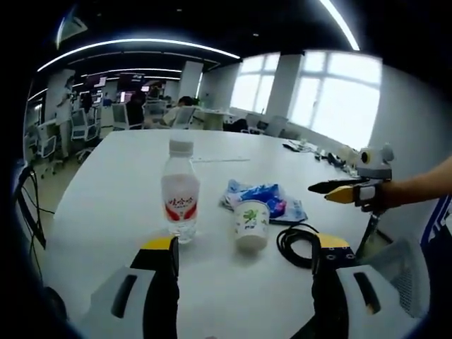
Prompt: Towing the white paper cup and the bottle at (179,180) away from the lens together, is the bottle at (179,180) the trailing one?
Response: yes

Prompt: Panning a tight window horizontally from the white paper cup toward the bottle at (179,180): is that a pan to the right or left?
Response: left

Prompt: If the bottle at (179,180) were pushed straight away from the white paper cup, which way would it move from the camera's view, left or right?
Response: left

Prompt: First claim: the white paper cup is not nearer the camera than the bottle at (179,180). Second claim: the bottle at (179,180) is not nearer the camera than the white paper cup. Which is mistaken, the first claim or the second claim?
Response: the second claim

